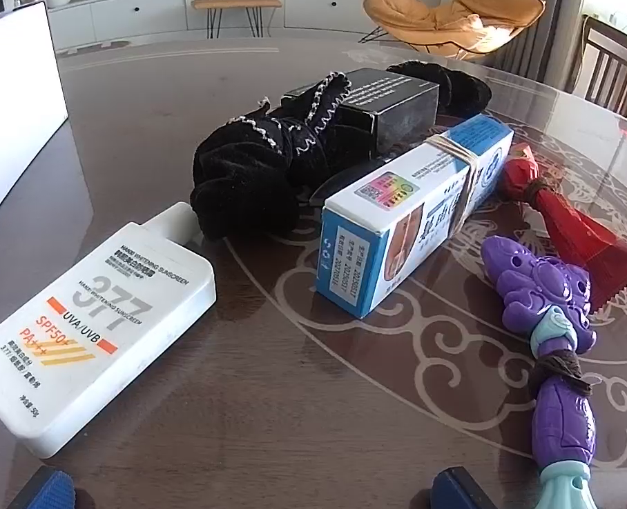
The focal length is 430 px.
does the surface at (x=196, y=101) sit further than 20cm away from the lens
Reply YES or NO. YES
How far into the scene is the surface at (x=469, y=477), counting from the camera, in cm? It's roughly 9.4cm from the lens.
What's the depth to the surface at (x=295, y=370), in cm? The surface at (x=295, y=370) sits about 13.2cm away.
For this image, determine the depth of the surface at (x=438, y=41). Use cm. Its depth is about 164.1cm.
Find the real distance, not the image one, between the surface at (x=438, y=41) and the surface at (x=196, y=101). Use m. The distance is about 1.708m.
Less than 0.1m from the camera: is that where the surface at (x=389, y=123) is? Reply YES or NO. NO
